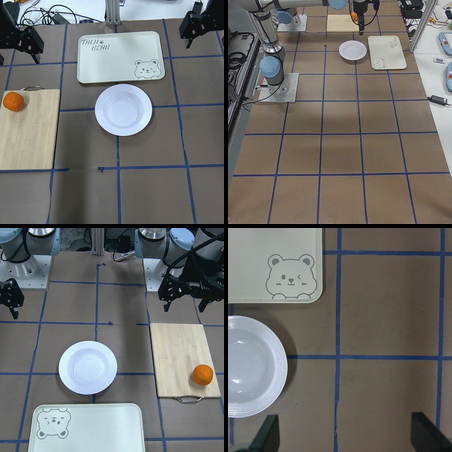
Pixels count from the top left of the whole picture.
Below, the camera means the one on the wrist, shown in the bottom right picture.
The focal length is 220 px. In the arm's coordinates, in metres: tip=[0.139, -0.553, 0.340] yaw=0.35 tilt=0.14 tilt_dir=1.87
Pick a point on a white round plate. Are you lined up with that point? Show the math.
White round plate: at (236, 366)
Going straight down, the gripper lands at: (332, 369)
Offset right in the image ≈ -0.222 m
Offset up in the image ≈ 0.011 m
Image right, in the arm's axes = (cos(yaw), sin(yaw)) = (cos(0.35), sin(0.35)) = (0.939, 0.343)
Image up, in the arm's axes = (-sin(yaw), cos(yaw)) = (-0.343, 0.939)
Move = offset right * image right + offset up * image up = -0.222 * (0.939, 0.343) + 0.011 * (-0.343, 0.939) = (-0.212, -0.066) m
New position = tip + move = (0.139, -0.553) + (-0.212, -0.066) = (-0.073, -0.619) m
Distance to move = sqrt((-0.212)^2 + (-0.066)^2) = 0.222 m
Lined up (within 0.02 m)? 0.222 >= 0.02, so no
